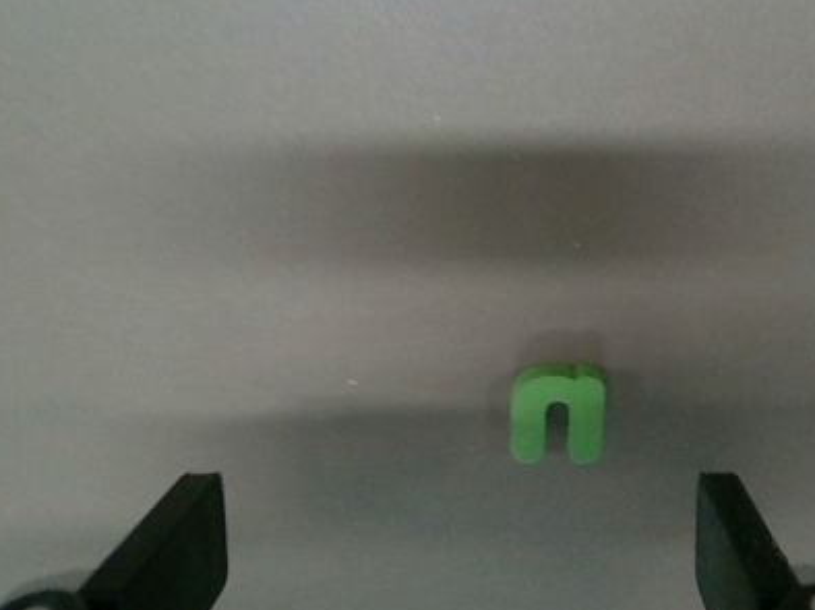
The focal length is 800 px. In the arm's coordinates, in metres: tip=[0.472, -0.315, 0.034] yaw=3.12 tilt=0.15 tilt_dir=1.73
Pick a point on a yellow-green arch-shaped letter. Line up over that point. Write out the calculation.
Yellow-green arch-shaped letter: pixel (545, 385)
Where the gripper would land: (468, 392)
Error right in the picture: about 0.019 m
Error up in the picture: about 0.005 m
Picture right, in the arm's axes = (cos(yaw), sin(yaw)) = (cos(3.12), sin(3.12)) = (-1.000, 0.022)
Picture up, in the arm's axes = (-sin(yaw), cos(yaw)) = (-0.022, -1.000)
Move = error right * picture right + error up * picture up = 0.019 * (-1.000, 0.022) + 0.005 * (-0.022, -1.000) = (-0.019, -0.005) m
New position = tip + move = (0.472, -0.315) + (-0.019, -0.005) = (0.453, -0.320) m
Distance to move = sqrt((-0.019)^2 + (-0.005)^2) = 0.01965 m
Lined up already (within 0.02 m)? 0.01965 < 0.02, so yes
